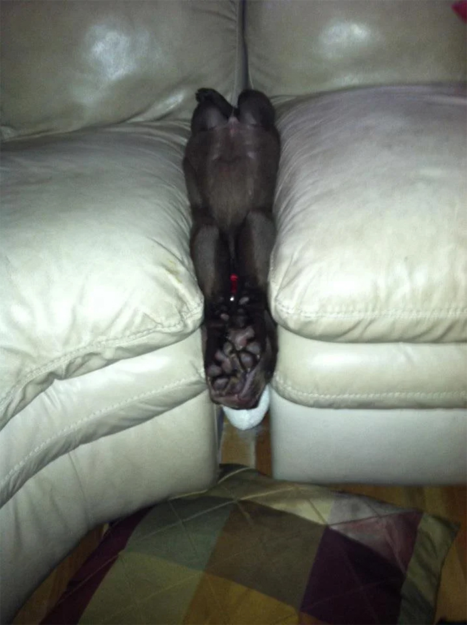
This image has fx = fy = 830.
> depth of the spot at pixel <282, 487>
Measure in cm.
125.3 cm
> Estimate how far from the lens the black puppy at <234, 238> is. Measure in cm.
127.8 cm
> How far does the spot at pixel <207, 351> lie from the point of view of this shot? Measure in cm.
115.3 cm
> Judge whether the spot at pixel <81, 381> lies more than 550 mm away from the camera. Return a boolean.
true
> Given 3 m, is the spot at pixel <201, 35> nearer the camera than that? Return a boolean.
true
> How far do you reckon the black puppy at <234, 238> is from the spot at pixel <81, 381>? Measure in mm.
337 mm
